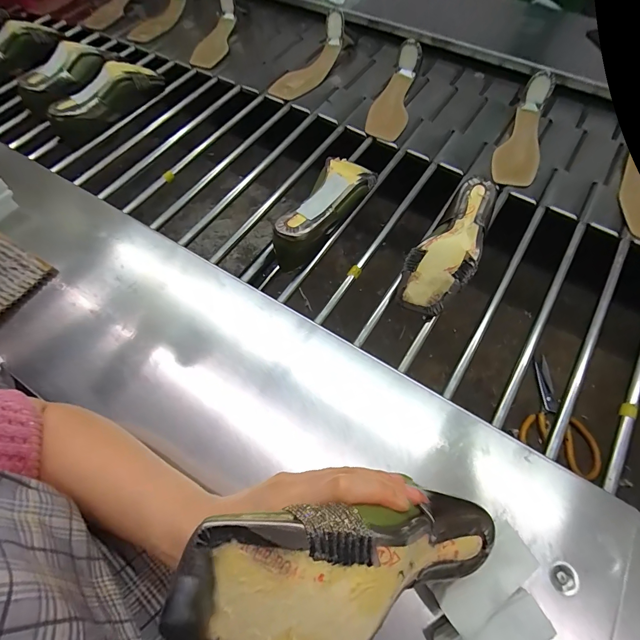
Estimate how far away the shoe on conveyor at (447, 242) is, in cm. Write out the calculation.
Edge pixels: (496, 186), (403, 306)
Actual size parallel to the image plane ≈ 21.9 cm
Apparent size = √((496 - 403)² + (306 - 186)²) = 152 px
Focal length ≈ 340 px
Depth = focal length · actual size / apparent size = 340 · 21.9 / 152 = 49.0 cm
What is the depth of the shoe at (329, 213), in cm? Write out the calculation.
Edge pixels: (364, 167), (279, 269)
Actual size parallel to the image plane ≈ 20.5 cm
Apparent size = √((364 - 279)² + (269 - 167)²) = 133 px
Depth = focal length · actual size / apparent size = 340 · 20.5 / 133 = 52.4 cm
